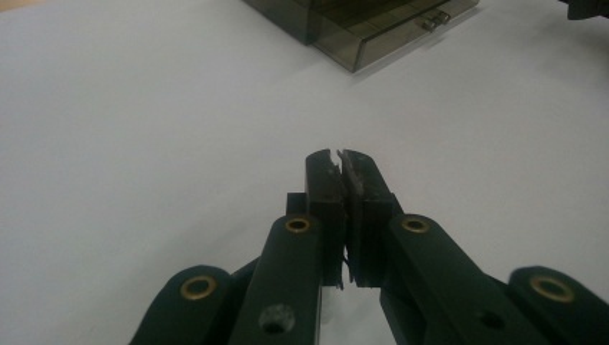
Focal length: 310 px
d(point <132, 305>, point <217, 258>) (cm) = 4.4
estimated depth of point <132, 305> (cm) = 15.0
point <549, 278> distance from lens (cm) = 5.9
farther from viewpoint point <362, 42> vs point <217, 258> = point <362, 42>
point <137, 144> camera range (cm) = 20.8
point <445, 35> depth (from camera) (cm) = 33.0
